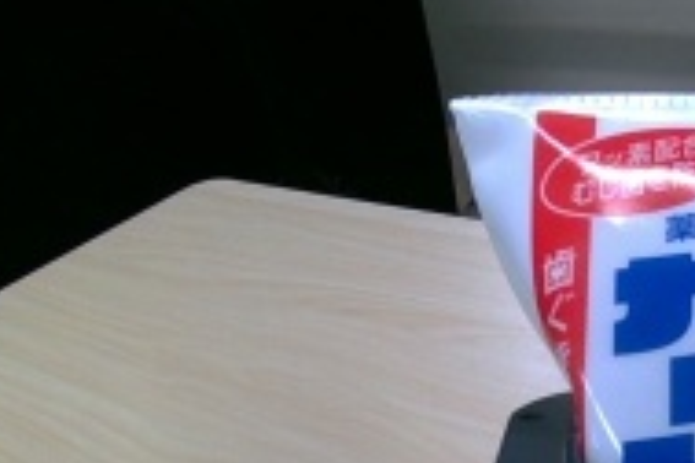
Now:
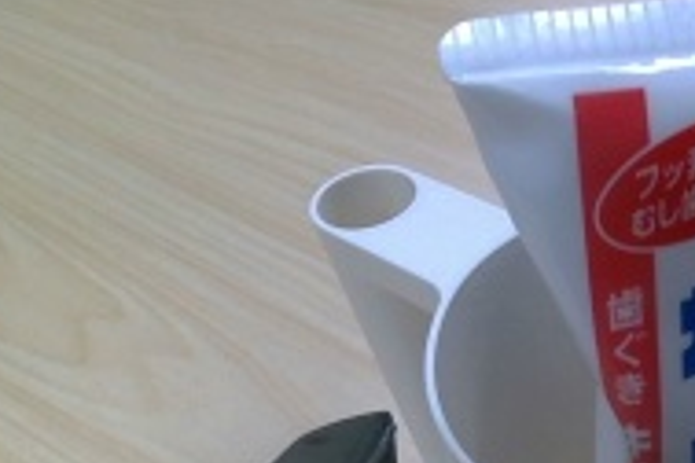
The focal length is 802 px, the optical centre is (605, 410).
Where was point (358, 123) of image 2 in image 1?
[337, 458]
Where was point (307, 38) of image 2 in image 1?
[282, 360]
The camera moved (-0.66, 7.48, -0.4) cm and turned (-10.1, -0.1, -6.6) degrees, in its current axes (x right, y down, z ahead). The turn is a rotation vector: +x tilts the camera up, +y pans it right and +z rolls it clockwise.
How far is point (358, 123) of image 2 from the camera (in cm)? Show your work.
Match in image 1: (337, 458)
Lens distortion: small
Corrected for the turn = (337, 458) rotated by (10.1, 0.1, 6.6) degrees = (341, 285)
Parallax in y = 285 - 123 = 162 px
Pixels from centre = 285 - 410 = -125 px
Depth = (focal length * move down - pixels from centre * move ahead) / parallax = (802 * 7.48 - (-125) * (-0.4)) / 162 = (5998.96 - 50) / 162 = 5948.96 / 162 = 36.7 cm
